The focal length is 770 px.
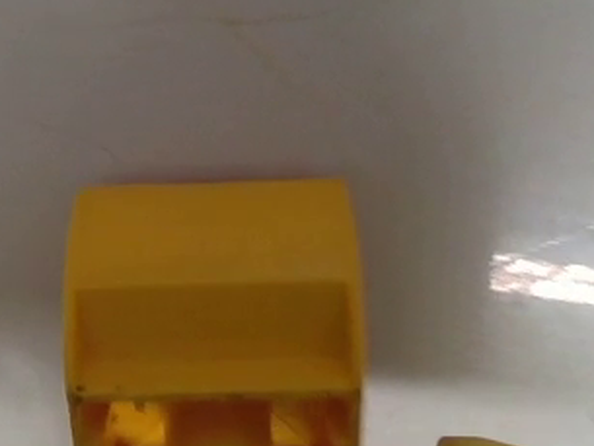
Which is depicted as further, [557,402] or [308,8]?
[557,402]

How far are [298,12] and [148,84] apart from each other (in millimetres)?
19

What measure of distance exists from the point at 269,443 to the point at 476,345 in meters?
0.035

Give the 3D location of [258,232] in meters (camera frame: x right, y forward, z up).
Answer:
(-0.004, 0.085, -0.001)

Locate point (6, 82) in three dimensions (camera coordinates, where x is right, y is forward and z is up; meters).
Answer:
(-0.035, 0.088, 0.017)

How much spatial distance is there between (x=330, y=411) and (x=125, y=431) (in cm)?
2.5

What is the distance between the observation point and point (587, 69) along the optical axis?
0.310 feet

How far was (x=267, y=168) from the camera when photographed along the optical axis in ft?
0.314

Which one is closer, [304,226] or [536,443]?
[304,226]

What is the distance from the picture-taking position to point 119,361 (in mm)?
80

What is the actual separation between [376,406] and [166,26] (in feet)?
0.199

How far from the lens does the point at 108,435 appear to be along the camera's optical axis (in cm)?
8.8

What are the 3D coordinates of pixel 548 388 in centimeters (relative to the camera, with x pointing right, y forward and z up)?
(3.5, 11.3, -2.3)

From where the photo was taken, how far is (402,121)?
95mm

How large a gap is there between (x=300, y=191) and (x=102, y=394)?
32 millimetres

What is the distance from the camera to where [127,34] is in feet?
0.286

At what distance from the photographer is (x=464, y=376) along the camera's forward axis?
4.39 inches

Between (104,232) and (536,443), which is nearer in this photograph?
(104,232)

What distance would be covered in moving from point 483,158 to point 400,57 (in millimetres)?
17

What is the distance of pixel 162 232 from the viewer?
8.4 cm

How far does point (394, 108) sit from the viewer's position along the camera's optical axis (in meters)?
0.094
